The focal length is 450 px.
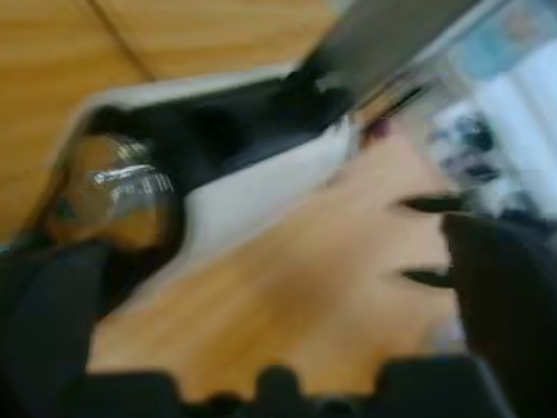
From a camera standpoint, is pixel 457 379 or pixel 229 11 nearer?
pixel 457 379

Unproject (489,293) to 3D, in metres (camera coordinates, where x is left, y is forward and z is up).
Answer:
(-0.047, 0.100, -0.019)

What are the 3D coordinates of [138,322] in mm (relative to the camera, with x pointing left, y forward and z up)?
(127, 397, -103)

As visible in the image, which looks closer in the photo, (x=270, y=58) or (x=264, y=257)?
(x=264, y=257)

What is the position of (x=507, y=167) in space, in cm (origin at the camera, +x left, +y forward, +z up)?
(-115.4, 237.7, 20.4)

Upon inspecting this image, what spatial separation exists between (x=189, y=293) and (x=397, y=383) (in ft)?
1.365

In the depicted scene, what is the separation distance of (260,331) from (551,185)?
2.269m

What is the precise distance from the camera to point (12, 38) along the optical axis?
0.449m

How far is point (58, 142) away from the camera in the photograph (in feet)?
1.413

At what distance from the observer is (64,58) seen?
1.581 feet

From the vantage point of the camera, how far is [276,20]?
2.741 ft

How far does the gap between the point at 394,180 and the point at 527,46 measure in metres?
1.756

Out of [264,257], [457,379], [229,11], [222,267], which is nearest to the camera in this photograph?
[457,379]

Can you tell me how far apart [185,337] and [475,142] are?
1.828 meters

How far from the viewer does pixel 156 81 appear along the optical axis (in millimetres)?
558

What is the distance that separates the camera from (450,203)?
507mm

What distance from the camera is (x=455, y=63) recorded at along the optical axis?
2.387 meters

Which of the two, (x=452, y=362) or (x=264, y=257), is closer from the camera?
(x=452, y=362)

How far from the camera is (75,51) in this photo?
1.623 feet

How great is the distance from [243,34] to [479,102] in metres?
1.965

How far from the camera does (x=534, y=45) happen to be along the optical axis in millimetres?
2200

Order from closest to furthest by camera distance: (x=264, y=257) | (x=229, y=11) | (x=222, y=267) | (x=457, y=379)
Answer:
(x=457, y=379), (x=222, y=267), (x=264, y=257), (x=229, y=11)

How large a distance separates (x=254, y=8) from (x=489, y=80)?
6.190 feet
